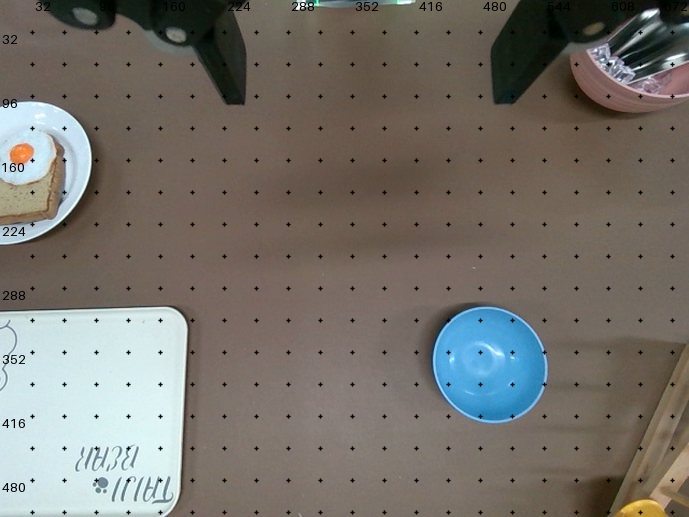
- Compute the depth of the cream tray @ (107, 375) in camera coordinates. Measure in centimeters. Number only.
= 55.6
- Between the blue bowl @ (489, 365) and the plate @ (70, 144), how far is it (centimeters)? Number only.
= 67.1
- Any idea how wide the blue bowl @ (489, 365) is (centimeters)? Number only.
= 13.3
